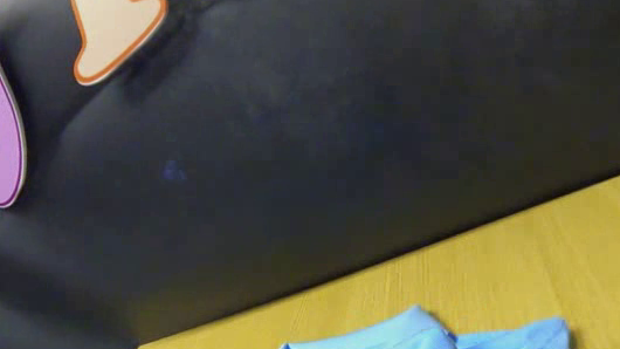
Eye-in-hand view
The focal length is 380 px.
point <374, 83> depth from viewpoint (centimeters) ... 28.6
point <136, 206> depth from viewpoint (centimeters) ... 37.7
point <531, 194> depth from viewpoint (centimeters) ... 29.2
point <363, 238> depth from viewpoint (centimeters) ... 34.4
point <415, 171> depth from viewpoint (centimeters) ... 30.7
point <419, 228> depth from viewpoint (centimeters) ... 32.9
